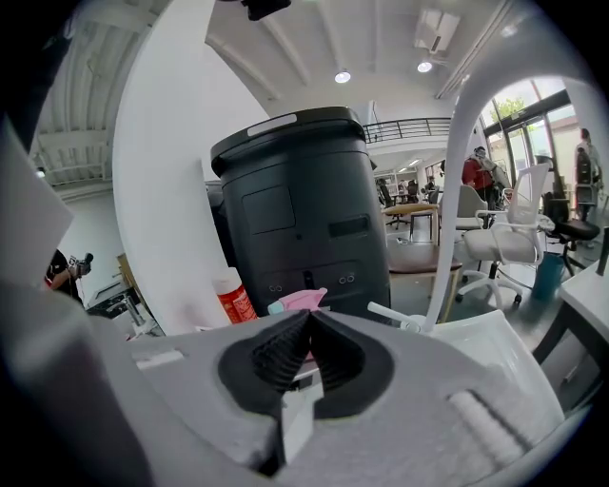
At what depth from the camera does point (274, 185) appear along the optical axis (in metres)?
0.39

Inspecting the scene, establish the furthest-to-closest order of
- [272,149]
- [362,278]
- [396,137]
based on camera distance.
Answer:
1. [396,137]
2. [362,278]
3. [272,149]

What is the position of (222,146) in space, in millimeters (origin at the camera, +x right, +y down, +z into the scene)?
(-233, -261, 324)

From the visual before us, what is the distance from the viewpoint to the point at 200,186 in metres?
0.36

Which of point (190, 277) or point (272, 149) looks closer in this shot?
point (190, 277)

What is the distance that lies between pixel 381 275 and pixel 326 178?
0.36 meters

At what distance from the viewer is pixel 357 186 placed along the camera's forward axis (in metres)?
0.39

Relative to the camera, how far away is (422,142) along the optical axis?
3.59 metres

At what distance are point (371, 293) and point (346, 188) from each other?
34.7cm

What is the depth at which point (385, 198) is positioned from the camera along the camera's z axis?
2968 mm

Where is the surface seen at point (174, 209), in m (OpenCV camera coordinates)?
(-0.333, -0.079, 0.285)

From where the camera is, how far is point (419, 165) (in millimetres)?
4275

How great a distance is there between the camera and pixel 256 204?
41.1 cm

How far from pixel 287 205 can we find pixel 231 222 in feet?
0.70

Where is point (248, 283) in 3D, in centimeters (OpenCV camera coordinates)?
(-21.1, 15.8, 49.7)

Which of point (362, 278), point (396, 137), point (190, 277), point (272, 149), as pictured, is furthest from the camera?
point (396, 137)

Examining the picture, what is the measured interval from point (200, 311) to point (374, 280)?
1.748 feet

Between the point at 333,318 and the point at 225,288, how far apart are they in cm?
24.6

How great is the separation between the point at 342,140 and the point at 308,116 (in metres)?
0.12

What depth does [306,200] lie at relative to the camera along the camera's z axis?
1.283 ft

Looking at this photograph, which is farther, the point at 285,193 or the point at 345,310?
the point at 345,310

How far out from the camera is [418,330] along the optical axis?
0.16 meters

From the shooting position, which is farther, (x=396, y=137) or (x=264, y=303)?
(x=396, y=137)
